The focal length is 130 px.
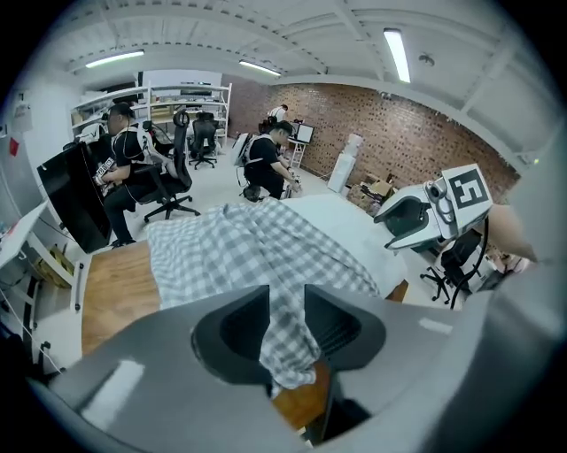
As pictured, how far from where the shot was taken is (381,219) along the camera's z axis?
0.730 ft

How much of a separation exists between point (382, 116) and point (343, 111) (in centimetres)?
88.0

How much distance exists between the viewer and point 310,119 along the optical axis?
2.951 metres

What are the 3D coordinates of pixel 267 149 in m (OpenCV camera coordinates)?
(-0.175, -0.765, 1.338)

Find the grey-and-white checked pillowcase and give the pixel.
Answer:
(238, 248)

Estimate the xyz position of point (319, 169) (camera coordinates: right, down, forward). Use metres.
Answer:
(0.889, -1.302, 3.250)

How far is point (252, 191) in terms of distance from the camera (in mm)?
1790

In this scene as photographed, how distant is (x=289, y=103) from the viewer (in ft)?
10.200

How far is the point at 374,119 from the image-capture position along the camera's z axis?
2.115 m

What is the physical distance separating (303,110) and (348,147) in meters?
1.747

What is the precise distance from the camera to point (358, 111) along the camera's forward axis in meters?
2.234

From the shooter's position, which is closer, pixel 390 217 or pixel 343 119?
pixel 390 217

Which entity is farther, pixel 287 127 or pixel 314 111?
pixel 314 111

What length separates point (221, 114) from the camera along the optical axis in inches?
104.78

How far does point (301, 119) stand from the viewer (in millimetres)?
3092

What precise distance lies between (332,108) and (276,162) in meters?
2.656

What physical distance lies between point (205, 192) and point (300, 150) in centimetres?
263.7

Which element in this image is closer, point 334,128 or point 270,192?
point 270,192
